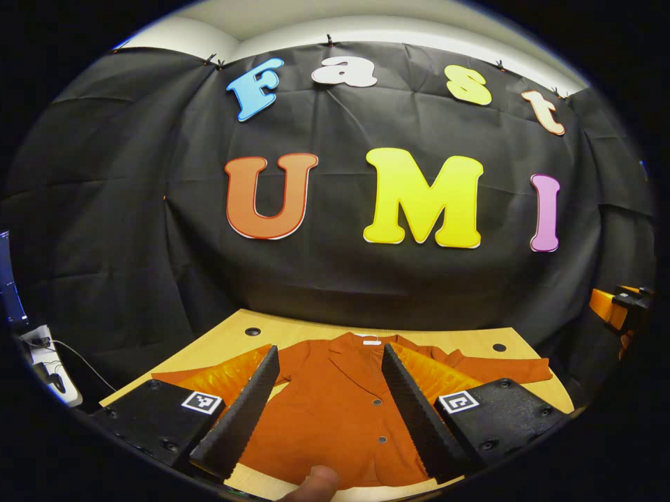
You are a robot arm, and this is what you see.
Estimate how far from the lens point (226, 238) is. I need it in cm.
66

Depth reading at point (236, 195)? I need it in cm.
64

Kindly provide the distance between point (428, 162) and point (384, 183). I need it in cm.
15

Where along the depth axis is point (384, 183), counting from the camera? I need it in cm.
57

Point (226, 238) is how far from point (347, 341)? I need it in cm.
53

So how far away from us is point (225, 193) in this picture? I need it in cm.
65

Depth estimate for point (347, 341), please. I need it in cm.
61

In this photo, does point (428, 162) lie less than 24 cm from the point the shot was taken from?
no

